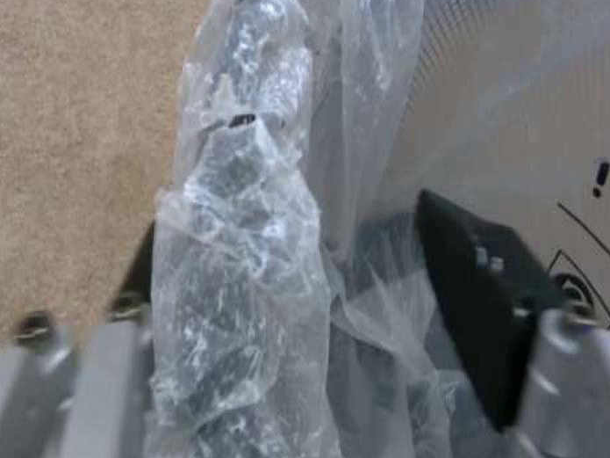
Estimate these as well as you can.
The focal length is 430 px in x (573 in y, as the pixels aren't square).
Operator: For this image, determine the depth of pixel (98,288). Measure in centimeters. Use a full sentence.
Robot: Pixel (98,288) has a depth from the camera of 32.4 centimeters.
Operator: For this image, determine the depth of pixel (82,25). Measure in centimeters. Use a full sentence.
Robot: Pixel (82,25) has a depth from the camera of 37.8 centimeters.
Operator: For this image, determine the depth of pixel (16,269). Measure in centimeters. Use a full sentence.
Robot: Pixel (16,269) has a depth from the camera of 32.2 centimeters.
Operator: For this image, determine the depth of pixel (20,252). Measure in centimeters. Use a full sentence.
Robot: Pixel (20,252) has a depth from the camera of 32.6 centimeters.
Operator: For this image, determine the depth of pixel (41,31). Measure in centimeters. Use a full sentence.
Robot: Pixel (41,31) has a depth from the camera of 37.3 centimeters.
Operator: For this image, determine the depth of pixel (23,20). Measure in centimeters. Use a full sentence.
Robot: Pixel (23,20) has a depth from the camera of 37.4 centimeters.
